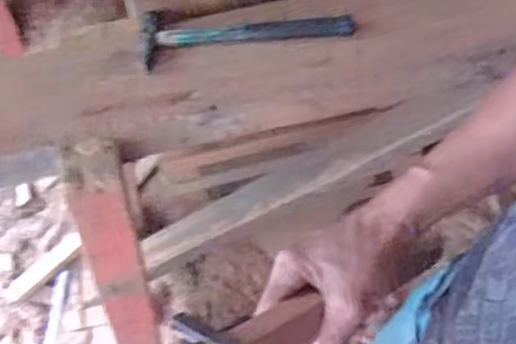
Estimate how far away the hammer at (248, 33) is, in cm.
82.0
